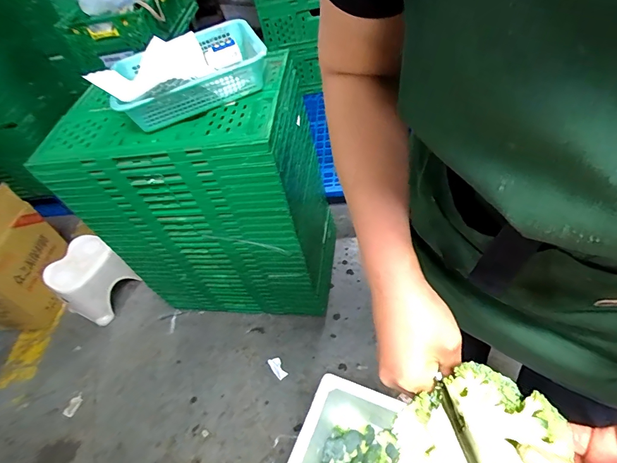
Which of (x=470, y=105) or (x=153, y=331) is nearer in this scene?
(x=470, y=105)

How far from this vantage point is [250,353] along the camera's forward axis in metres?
1.257

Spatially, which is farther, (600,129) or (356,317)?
(356,317)

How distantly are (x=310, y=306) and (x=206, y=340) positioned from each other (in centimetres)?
38.3

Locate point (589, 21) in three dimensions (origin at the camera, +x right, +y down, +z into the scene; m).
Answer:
(0.117, -0.087, 0.158)

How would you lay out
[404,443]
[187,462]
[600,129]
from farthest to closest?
1. [187,462]
2. [404,443]
3. [600,129]

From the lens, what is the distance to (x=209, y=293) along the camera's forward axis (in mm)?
1294

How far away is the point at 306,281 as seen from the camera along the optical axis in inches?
45.82

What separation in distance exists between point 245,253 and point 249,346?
15.32 inches

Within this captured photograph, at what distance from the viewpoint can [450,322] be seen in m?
0.306

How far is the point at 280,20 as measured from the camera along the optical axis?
66.67 inches

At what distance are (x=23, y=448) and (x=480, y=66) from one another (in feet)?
4.895

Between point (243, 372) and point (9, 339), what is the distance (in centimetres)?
87.0

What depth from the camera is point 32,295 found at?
4.341ft

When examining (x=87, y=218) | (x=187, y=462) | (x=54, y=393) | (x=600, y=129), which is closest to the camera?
(x=600, y=129)

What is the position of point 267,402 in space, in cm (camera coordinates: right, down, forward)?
(-12.3, 51.7, 115.0)

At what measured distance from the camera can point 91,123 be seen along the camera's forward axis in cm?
92.3

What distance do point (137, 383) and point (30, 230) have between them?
65.5 cm

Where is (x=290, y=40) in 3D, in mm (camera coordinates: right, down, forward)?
(-85, -901, 1794)

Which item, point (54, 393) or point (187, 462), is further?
point (54, 393)

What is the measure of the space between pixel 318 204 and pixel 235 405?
26.96 inches

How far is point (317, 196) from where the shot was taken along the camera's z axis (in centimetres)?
126.0

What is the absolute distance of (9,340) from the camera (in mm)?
1351
